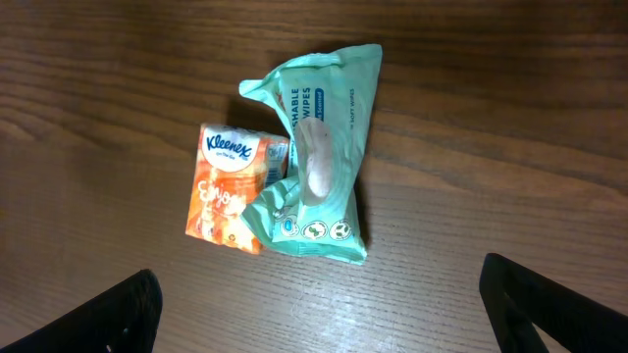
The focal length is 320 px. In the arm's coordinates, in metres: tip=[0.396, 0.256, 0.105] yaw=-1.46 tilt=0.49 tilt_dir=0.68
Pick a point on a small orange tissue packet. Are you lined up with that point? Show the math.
Small orange tissue packet: at (242, 155)
Spot straight below the gripper: (353, 234)
Error right in the picture ≈ -0.063 m
Error up in the picture ≈ 0.044 m
Picture right, in the arm's axes = (cos(yaw), sin(yaw)) = (cos(-1.46), sin(-1.46)) = (0.111, -0.994)
Picture up, in the arm's axes = (-sin(yaw), cos(yaw)) = (0.994, 0.111)
Move = error right × picture right + error up × picture up = -0.063 × (0.111, -0.994) + 0.044 × (0.994, 0.111) = (0.037, 0.068) m
Goal = tip + move = (0.396, 0.256) + (0.037, 0.068) = (0.433, 0.324) m
Length of the move = √(0.037² + 0.068²) = 0.077 m
Lined up (within 0.02 m)? 0.077 ≥ 0.02, so no
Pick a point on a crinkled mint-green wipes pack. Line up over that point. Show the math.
Crinkled mint-green wipes pack: at (299, 217)
Spot straight below the gripper: (353, 234)
Error right in the picture ≈ -0.025 m
Error up in the picture ≈ 0.012 m
Picture right, in the arm's axes = (cos(yaw), sin(yaw)) = (cos(-1.46), sin(-1.46)) = (0.111, -0.994)
Picture up, in the arm's axes = (-sin(yaw), cos(yaw)) = (0.994, 0.111)
Move = error right × picture right + error up × picture up = -0.025 × (0.111, -0.994) + 0.012 × (0.994, 0.111) = (0.009, 0.026) m
Goal = tip + move = (0.396, 0.256) + (0.009, 0.026) = (0.405, 0.282) m
Length of the move = √(0.009² + 0.026²) = 0.028 m
Lined up before moving (within 0.02 m)? 0.028 ≥ 0.02, so no
